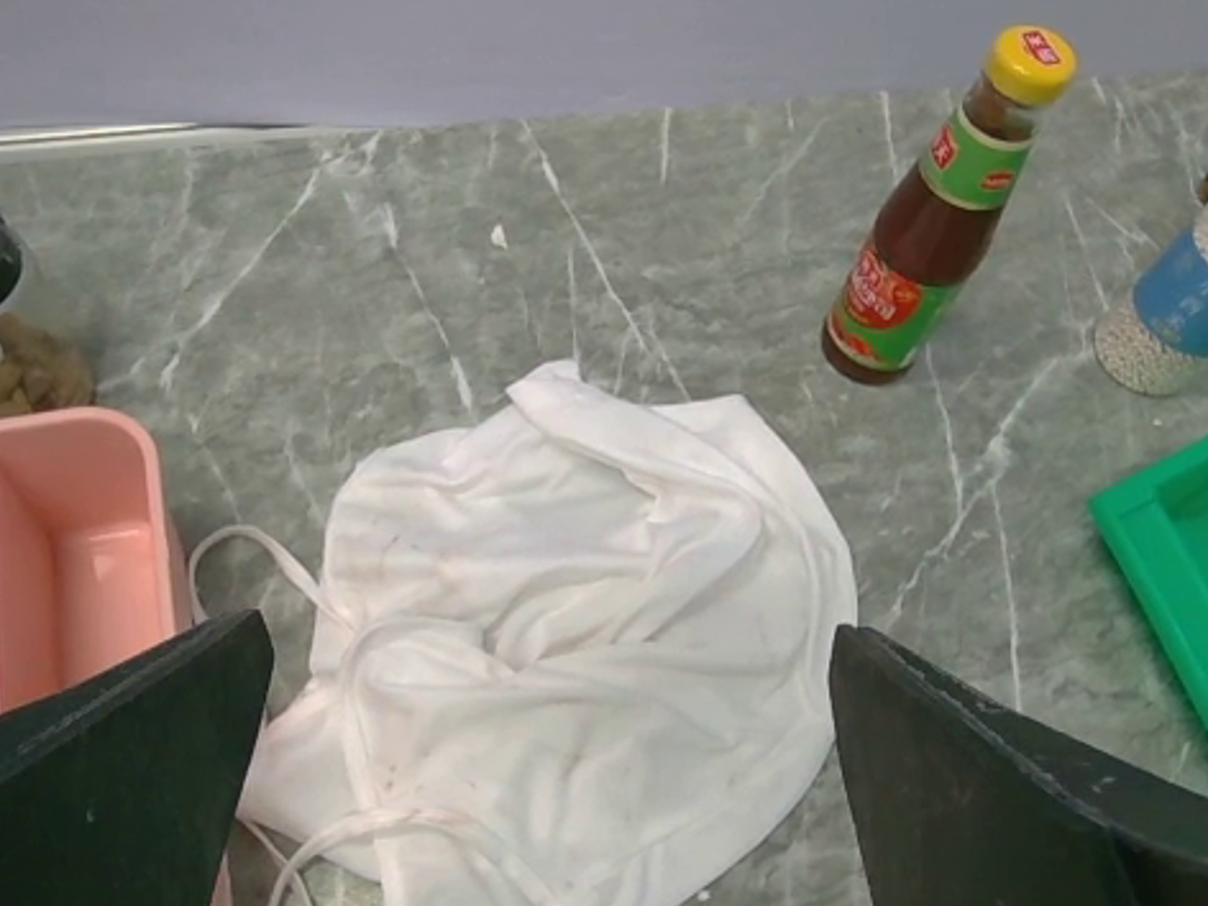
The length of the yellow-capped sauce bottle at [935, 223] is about 18.7 centimeters.
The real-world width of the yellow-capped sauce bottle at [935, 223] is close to 4.5 centimeters.
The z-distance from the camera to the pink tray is 44.1 centimeters.
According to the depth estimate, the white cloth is 43.9 centimeters from the camera.
